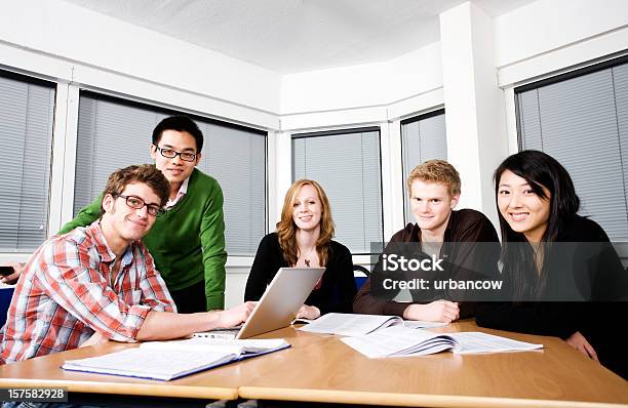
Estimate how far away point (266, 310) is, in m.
1.362
